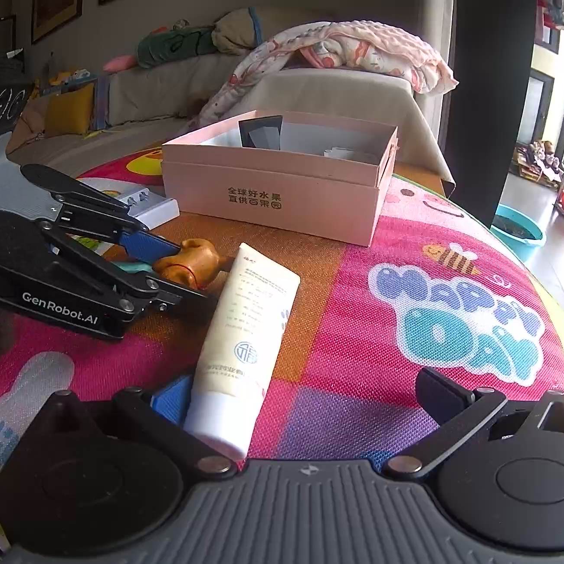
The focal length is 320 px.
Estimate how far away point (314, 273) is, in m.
0.225
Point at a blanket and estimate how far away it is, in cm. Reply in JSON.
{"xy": [364, 46], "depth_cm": 42.7}
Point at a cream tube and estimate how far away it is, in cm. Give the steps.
Position in the image: (241, 347)
Opposite edges: (204, 340), (275, 363)
Apparent size = √((275 − 204)² + (363 − 340)²) = 75 px
True size ≈ 3.2 cm
Depth = focal length × true size ÷ apparent size = 320 × 3.2 ÷ 75 = 13.7 cm
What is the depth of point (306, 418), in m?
0.141
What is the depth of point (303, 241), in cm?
25.6
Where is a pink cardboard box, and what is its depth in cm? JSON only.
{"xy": [296, 188], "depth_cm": 24.0}
